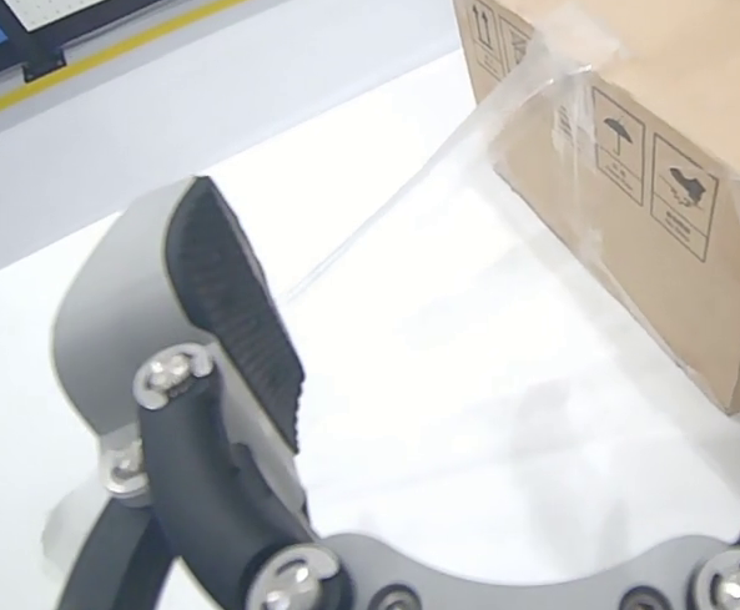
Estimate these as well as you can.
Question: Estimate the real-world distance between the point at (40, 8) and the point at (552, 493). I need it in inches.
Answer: 94.5 inches

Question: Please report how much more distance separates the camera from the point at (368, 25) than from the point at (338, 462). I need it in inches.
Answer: 58.7 inches

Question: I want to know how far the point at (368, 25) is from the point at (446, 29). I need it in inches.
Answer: 10.8 inches

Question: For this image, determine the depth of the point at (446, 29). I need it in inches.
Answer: 66.9 inches

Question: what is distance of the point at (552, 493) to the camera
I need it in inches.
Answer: 11.7 inches

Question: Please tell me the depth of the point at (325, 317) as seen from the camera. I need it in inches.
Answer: 15.7 inches

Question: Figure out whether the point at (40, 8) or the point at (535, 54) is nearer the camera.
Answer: the point at (535, 54)

